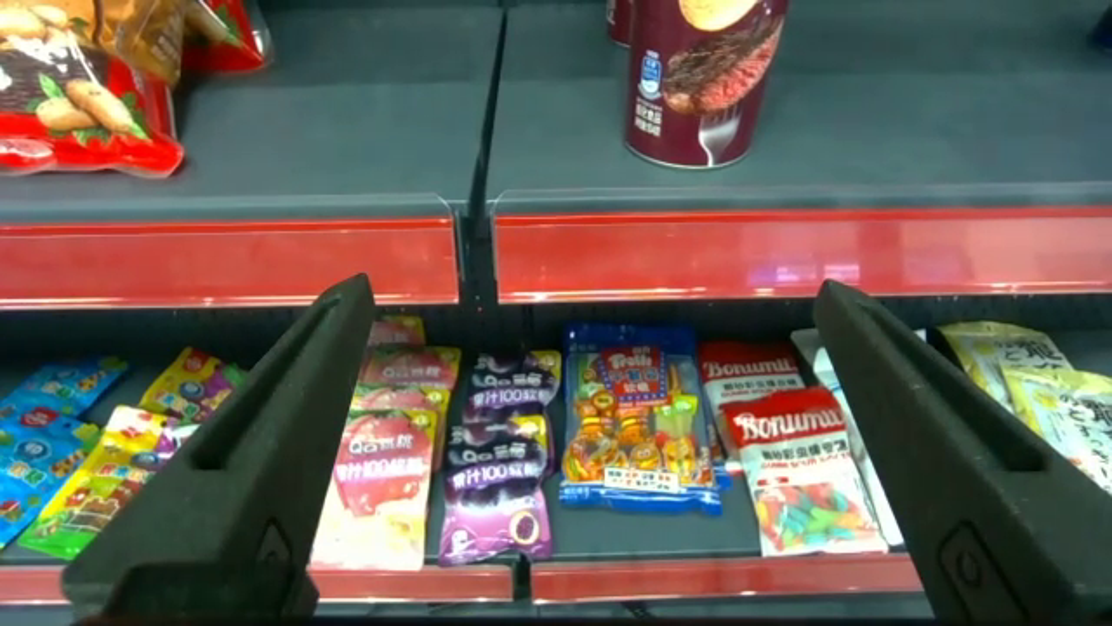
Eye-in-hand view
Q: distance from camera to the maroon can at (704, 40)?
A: Roughly 23.7 cm.
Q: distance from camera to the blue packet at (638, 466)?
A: Roughly 59.7 cm.
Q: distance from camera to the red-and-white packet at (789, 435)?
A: Roughly 60.8 cm.
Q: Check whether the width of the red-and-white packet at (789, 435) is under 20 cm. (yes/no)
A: Yes.
